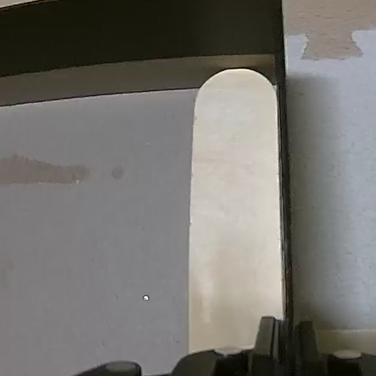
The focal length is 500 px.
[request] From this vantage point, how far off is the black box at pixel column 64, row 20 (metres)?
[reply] Approximately 0.183m.
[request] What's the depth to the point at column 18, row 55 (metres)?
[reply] Approximately 0.203m.
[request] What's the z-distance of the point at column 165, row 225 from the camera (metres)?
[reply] Approximately 0.200m.
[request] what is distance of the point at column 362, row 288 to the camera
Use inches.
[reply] Approximately 7.1in.
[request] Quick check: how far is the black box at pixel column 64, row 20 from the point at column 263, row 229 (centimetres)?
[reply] Approximately 11.1cm.
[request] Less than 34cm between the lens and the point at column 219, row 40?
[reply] Yes.
